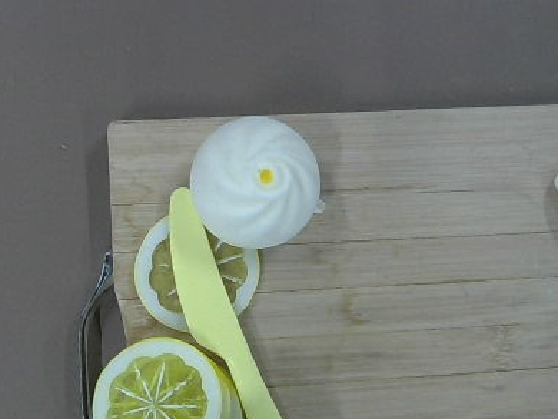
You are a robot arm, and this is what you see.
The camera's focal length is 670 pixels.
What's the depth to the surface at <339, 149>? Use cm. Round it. Approximately 33 centimeters.
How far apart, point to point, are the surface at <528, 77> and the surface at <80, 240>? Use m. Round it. Approximately 0.25 meters.
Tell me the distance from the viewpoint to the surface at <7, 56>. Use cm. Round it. Approximately 32 centimeters.
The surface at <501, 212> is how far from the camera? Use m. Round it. Approximately 0.34 meters.
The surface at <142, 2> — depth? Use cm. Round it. Approximately 33 centimeters.
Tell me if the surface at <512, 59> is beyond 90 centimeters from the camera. No.
